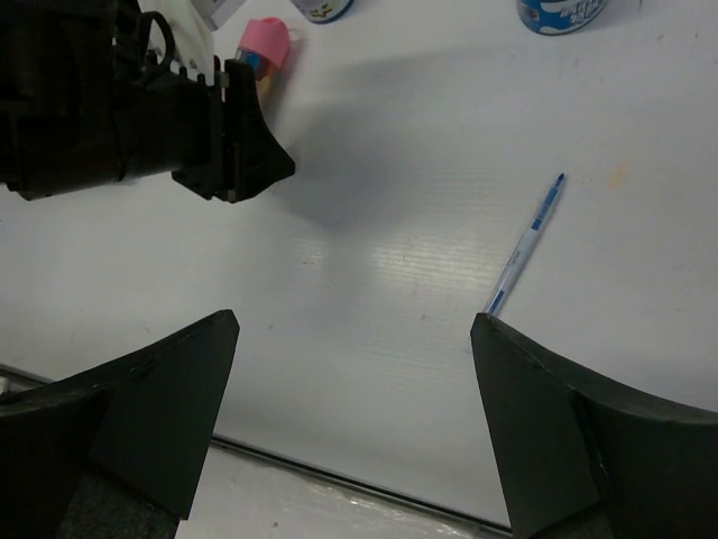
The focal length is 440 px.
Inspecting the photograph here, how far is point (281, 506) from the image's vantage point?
377mm

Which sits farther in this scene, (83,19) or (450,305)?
(450,305)

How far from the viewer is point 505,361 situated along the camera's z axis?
11.2cm

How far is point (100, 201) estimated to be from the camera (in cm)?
52.7

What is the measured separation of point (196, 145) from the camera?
294 millimetres

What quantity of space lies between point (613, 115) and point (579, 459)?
11.66 inches

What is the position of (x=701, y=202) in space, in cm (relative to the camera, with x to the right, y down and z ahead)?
(20.9, -4.0, 27.3)

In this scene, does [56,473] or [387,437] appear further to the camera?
[387,437]

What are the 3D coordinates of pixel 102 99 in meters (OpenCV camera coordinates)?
(-0.137, -0.086, 0.224)

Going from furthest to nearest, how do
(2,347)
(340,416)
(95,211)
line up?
(2,347)
(95,211)
(340,416)

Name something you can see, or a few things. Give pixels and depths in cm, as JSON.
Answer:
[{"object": "grey-blue pen", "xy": [524, 246], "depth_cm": 31.4}]

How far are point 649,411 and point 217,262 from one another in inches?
16.52

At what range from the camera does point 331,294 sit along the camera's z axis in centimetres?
37.9

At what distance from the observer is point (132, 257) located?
1.616 ft

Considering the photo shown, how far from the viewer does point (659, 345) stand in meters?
0.276

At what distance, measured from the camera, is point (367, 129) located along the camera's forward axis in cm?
38.0

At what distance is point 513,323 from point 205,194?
0.795 ft

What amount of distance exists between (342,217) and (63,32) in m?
0.228
